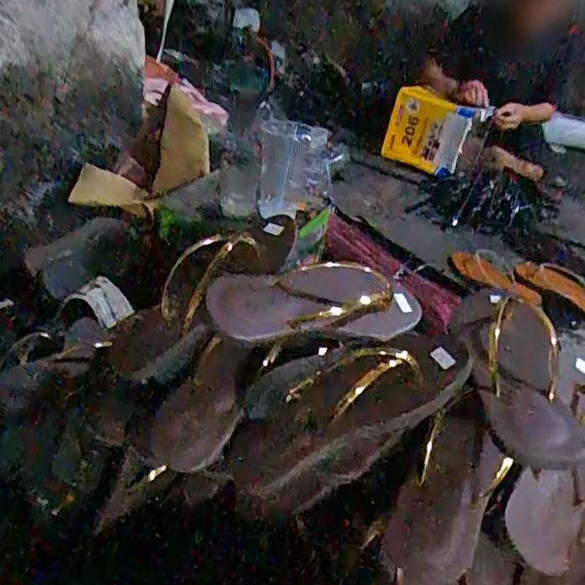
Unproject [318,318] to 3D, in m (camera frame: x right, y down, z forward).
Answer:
(0.023, 0.023, 0.511)

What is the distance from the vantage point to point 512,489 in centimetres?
49.3

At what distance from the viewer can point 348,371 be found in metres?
0.499

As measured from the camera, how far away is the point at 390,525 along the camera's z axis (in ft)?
1.684

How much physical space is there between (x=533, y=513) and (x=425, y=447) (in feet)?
0.352

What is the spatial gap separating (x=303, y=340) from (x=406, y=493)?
0.168 meters

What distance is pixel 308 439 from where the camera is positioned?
52.7cm

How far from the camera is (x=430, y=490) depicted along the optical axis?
1.668ft

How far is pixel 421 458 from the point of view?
1.679 ft

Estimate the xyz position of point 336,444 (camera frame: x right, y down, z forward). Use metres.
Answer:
(0.041, 0.141, 0.527)

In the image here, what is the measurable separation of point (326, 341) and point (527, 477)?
0.690 ft

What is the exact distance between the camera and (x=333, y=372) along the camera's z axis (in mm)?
502

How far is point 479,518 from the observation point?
0.497m

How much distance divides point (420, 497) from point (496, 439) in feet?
0.286

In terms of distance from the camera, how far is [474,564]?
49.6cm

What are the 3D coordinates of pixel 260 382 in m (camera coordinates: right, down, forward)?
(-0.029, 0.082, 0.514)

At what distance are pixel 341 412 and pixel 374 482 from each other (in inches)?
3.10

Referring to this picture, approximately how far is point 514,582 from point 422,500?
10.2 centimetres
